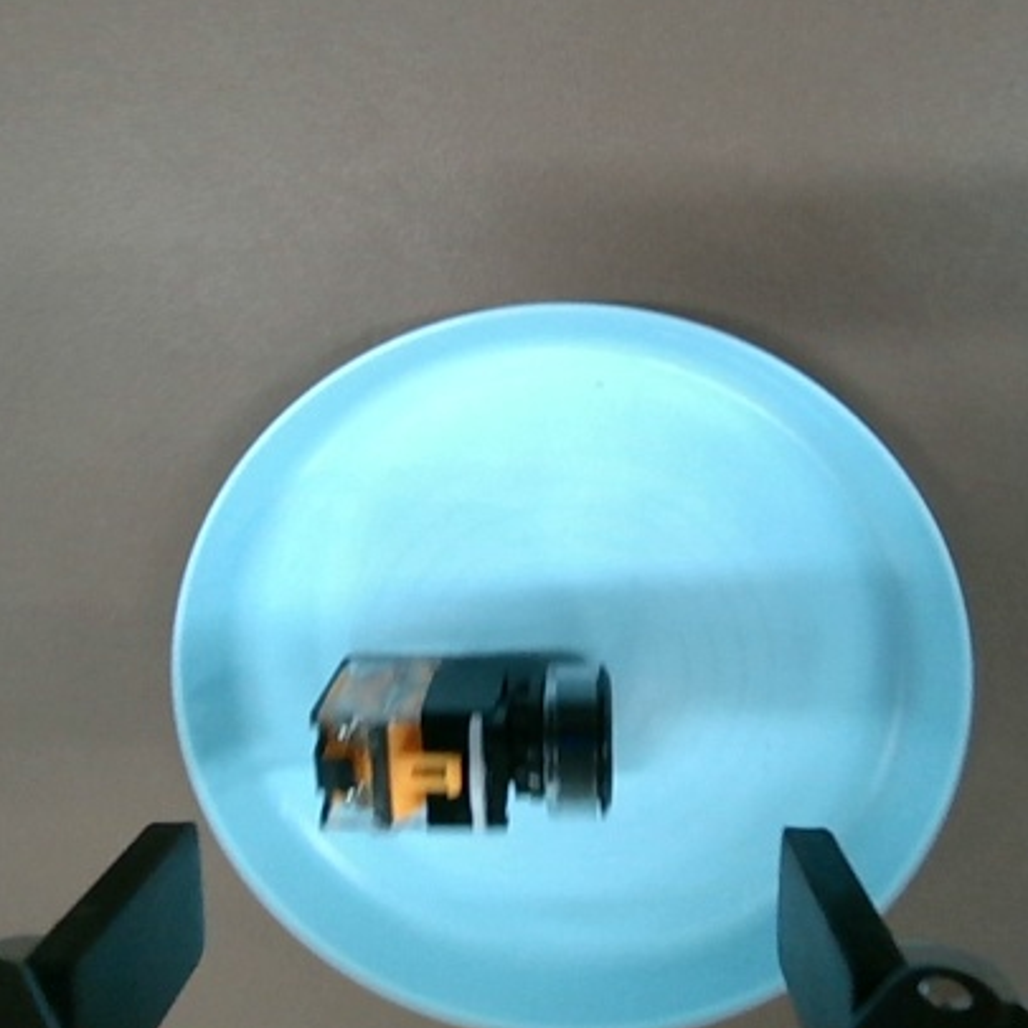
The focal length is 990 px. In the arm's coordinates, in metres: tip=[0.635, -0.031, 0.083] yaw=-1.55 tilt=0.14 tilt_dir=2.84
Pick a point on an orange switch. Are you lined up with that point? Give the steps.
Orange switch: pixel (463, 750)
Going straight down, the gripper lands at: (513, 745)
Error right in the picture: about -0.010 m
Error up in the picture: about -0.001 m
Picture right, in the arm's axes = (cos(yaw), sin(yaw)) = (cos(-1.55), sin(-1.55)) = (0.021, -1.000)
Picture up, in the arm's axes = (-sin(yaw), cos(yaw)) = (1.000, 0.021)
Move = error right * picture right + error up * picture up = -0.010 * (0.021, -1.000) + (-0.001) * (1.000, 0.021) = (-0.001, 0.010) m
Goal = tip + move = (0.635, -0.031) + (-0.001, 0.010) = (0.634, -0.021) m
Length of the move = sqrt((-0.001)^2 + 0.010^2) = 0.010 m
Lined up (within 0.02 m)? 0.010 < 0.02, so yes
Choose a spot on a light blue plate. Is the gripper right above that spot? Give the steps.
Light blue plate: pixel (569, 384)
Going straight down, the gripper lands at: (513, 745)
Error right in the picture: about 0.014 m
Error up in the picture: about 0.075 m
Picture right, in the arm's axes = (cos(yaw), sin(yaw)) = (cos(-1.55), sin(-1.55)) = (0.021, -1.000)
Picture up, in the arm's axes = (-sin(yaw), cos(yaw)) = (1.000, 0.021)
Move = error right * picture right + error up * picture up = 0.014 * (0.021, -1.000) + 0.075 * (1.000, 0.021) = (0.075, -0.012) m
Goal = tip + move = (0.635, -0.031) + (0.075, -0.012) = (0.710, -0.043) m
Length of the move = sqrt(0.075^2 + (-0.012)^2) = 0.076 m
Lined up (within 0.02 m)? 0.076 >= 0.02, so no
